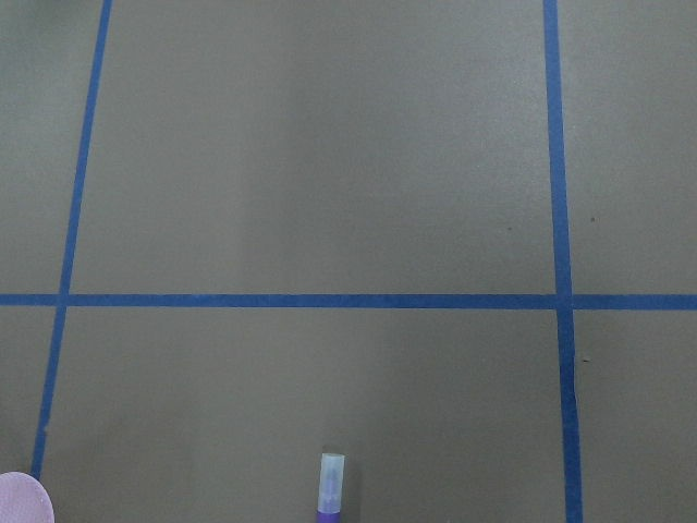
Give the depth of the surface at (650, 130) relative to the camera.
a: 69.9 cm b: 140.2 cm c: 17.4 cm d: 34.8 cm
d
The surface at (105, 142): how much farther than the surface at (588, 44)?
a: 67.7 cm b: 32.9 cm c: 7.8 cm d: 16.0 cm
c
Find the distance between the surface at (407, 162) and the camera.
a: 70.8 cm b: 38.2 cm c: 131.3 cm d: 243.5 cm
b
